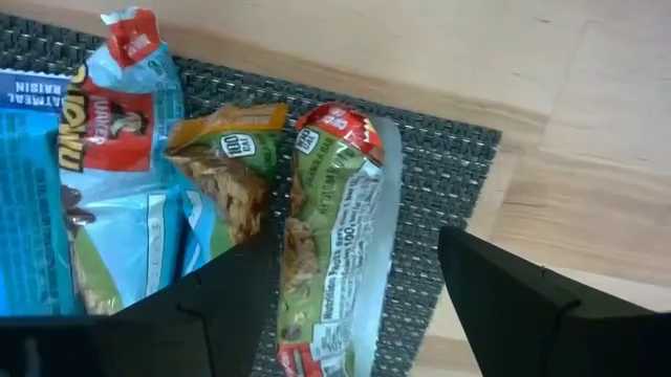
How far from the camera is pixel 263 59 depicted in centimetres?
11.3

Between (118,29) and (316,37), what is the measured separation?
0.183ft

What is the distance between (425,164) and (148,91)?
0.301ft

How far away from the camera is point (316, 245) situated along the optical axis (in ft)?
0.355

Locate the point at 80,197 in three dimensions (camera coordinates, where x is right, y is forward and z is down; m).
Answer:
(-0.078, 0.104, 0.004)

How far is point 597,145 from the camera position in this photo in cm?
11.9

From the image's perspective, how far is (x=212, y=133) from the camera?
9.9 centimetres

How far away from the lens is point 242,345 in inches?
2.96

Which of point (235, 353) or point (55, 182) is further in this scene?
point (55, 182)

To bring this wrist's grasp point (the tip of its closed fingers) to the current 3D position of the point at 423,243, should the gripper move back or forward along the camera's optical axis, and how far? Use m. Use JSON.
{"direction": "forward", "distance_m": 0.024}

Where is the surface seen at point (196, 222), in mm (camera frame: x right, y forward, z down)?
(-46, 114, 13)

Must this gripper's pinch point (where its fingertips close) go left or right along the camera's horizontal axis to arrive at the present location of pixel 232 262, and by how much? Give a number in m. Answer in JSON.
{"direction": "left", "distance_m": 0.034}

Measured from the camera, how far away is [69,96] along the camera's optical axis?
9.4 cm

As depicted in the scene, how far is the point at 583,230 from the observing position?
13.0 cm

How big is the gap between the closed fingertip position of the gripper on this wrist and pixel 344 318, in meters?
0.034

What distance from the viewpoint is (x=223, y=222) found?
0.353 ft

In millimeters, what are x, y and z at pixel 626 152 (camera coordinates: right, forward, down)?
(104, 120, -12)

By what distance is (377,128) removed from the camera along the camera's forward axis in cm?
11.8

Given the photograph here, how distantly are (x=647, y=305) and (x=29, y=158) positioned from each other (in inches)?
9.23

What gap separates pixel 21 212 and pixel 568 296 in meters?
0.150

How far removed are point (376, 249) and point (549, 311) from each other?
65 millimetres

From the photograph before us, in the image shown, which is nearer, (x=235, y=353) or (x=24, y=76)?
(x=235, y=353)

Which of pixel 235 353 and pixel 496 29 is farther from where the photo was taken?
pixel 496 29

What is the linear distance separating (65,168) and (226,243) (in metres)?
0.053

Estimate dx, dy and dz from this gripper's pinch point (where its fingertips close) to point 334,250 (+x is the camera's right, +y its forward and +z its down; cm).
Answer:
(-1.0, 0.1, 0.3)
